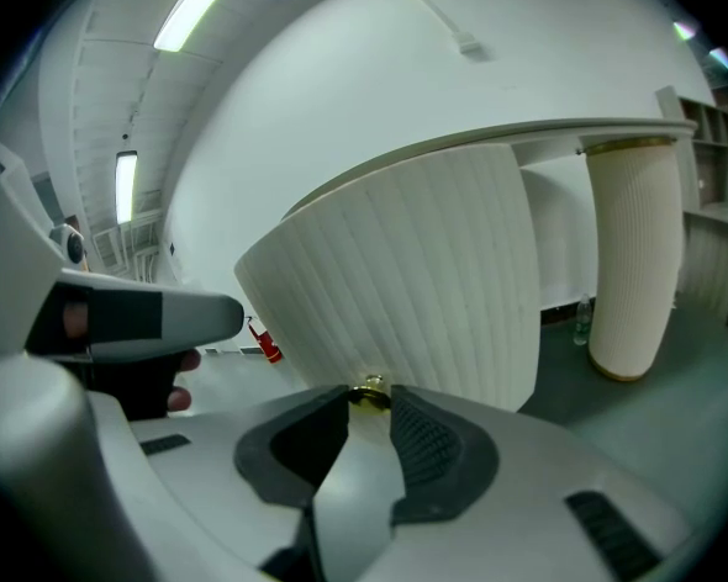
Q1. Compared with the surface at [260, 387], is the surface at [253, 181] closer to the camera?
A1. yes

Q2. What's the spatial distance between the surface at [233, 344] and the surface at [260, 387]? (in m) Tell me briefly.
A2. Straight line: 1.227 m.

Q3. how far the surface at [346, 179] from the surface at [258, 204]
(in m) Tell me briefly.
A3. About 1.140 m, straight-line.

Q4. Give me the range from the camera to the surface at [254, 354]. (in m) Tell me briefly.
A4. Close to 1.984 m.

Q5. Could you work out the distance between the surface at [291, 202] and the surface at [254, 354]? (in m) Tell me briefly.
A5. Just about 1.841 m.

